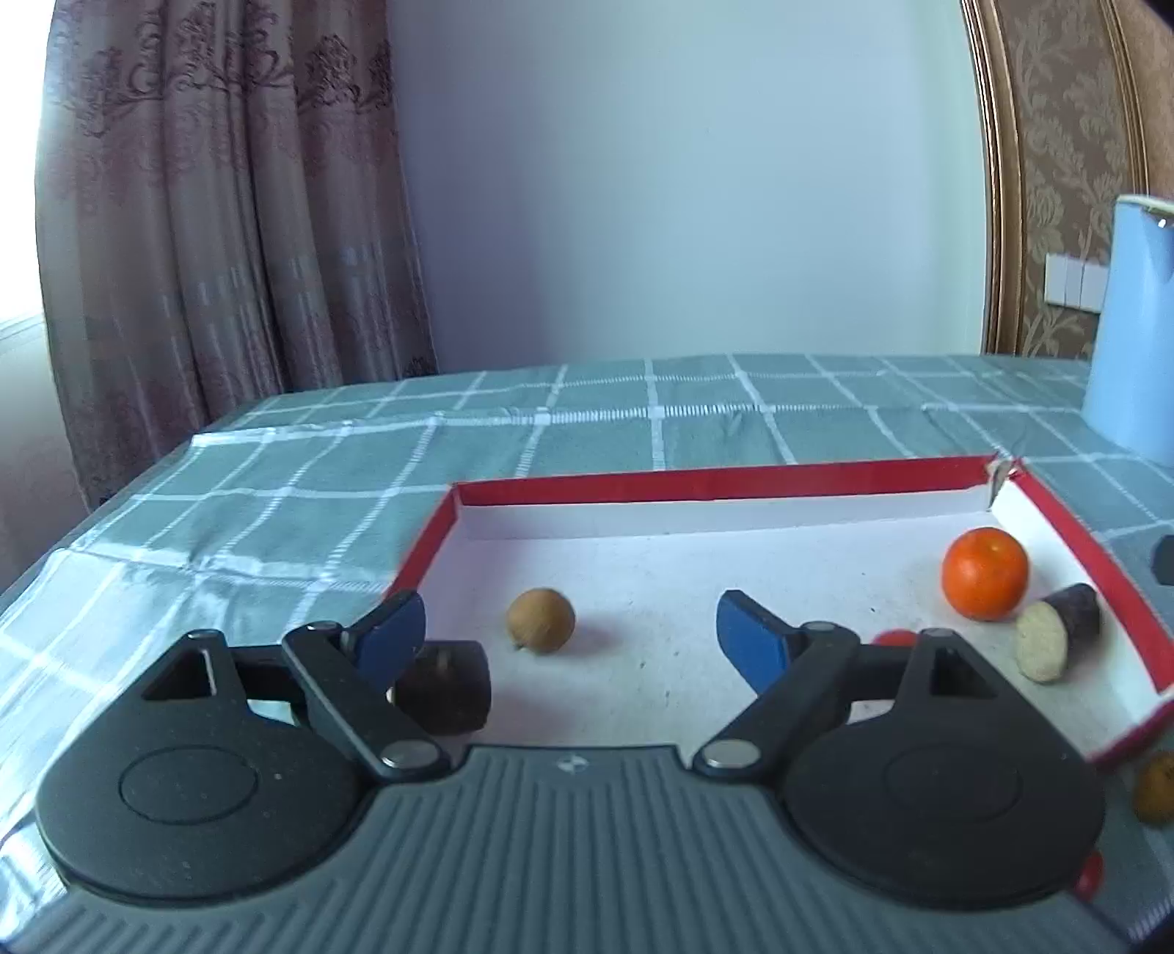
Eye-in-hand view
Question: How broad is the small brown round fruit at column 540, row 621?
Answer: Approximately 2.8 centimetres

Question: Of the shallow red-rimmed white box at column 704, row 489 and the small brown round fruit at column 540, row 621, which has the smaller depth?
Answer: The small brown round fruit

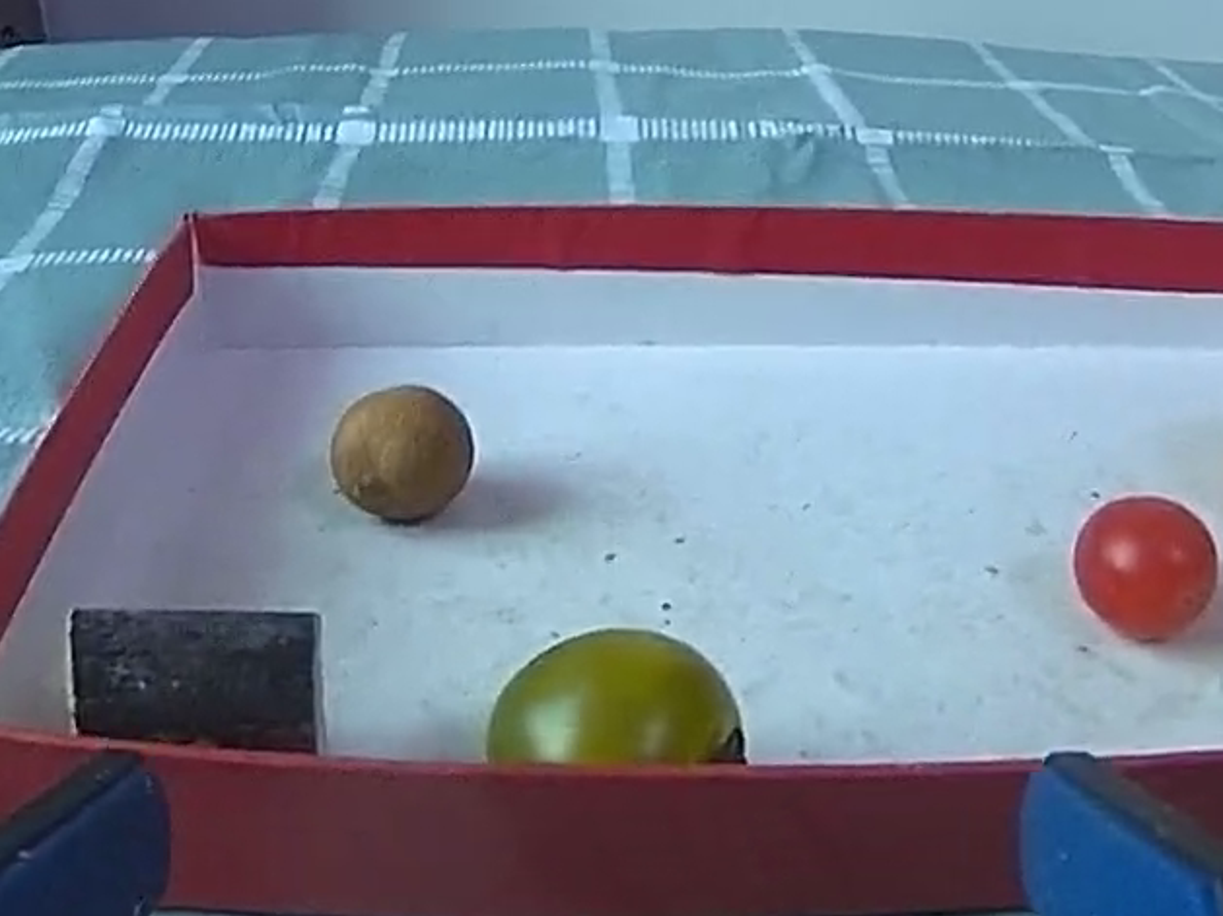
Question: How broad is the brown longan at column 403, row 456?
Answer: Approximately 2.7 centimetres

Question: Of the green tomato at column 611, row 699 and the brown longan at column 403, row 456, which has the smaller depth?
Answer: The green tomato

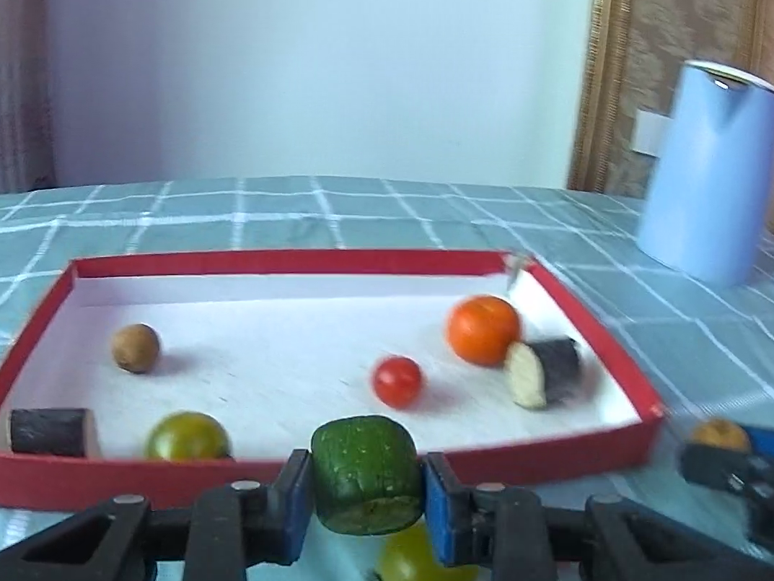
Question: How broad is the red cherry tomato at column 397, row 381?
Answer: Approximately 2.6 centimetres

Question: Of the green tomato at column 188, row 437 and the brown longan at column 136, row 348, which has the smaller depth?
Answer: The green tomato

